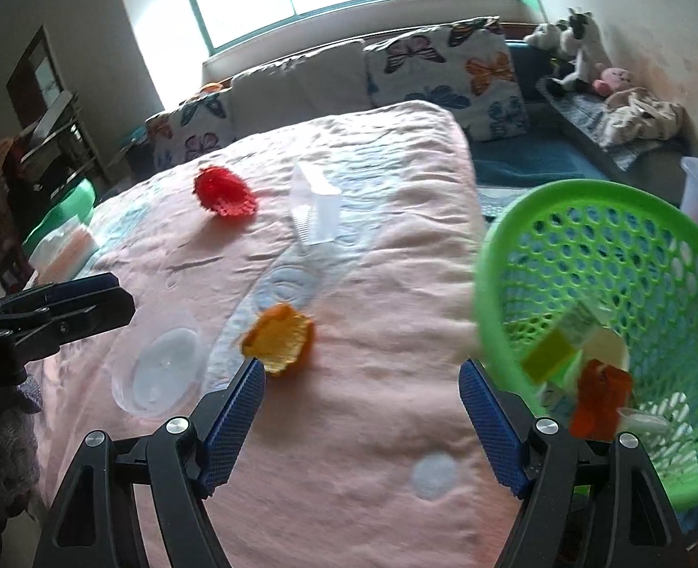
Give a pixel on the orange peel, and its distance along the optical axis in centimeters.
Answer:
(280, 341), 17.5 centimeters

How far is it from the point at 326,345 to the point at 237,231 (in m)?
0.192

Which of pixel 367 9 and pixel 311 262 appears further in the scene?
pixel 367 9

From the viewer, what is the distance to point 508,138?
963mm

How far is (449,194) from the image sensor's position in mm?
258

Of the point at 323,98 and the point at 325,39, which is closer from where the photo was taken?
the point at 323,98

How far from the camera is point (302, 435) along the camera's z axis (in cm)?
15.3

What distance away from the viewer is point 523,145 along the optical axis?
896 mm

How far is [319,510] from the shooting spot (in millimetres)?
122

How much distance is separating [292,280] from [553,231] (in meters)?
0.229

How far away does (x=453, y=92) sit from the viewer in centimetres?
91.7

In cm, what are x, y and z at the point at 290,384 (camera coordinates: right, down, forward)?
(-3.5, 5.9, 17.8)

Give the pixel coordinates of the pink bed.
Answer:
(359, 460)

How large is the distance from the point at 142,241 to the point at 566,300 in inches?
22.75

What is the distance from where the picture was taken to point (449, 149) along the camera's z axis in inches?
12.93

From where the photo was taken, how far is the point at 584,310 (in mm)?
238

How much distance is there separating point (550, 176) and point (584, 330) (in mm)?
702

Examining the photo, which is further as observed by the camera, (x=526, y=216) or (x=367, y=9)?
(x=367, y=9)

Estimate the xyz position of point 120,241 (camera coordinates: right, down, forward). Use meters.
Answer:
(-0.409, -0.073, 0.447)

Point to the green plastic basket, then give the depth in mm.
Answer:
(502,236), 191 mm
